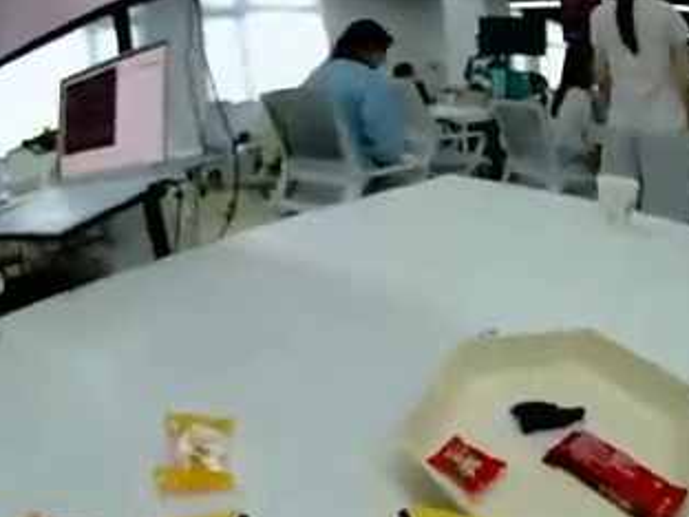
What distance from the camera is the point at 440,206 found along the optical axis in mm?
848

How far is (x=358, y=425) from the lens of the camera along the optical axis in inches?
12.40

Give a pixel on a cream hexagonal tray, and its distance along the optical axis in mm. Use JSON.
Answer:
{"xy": [648, 381], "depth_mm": 285}

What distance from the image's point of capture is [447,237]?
67.6 centimetres

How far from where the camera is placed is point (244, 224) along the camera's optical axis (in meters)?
3.389

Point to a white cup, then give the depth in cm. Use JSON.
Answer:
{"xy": [617, 199], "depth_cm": 66.9}

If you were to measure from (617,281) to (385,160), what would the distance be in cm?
138.5

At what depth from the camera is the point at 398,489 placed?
257 mm

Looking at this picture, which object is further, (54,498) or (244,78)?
(244,78)

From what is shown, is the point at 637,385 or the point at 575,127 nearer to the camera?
the point at 637,385

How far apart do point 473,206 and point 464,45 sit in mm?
5744

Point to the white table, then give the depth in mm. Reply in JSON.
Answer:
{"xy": [338, 301], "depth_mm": 503}

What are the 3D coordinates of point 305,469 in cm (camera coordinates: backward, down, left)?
(-27.6, 13.4, 2.4)

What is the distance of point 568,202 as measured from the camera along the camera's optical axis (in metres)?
0.843

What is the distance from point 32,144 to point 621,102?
113.44 inches

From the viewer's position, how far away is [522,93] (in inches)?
136.25

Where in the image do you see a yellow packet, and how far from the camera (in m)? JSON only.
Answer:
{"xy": [195, 451], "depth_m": 0.272}

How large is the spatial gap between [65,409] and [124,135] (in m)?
0.576

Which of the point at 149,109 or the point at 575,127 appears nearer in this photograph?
the point at 149,109

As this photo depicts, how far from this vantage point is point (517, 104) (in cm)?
191.1

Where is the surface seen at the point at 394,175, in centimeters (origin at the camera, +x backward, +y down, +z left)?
(-189.0, -34.0, -20.4)
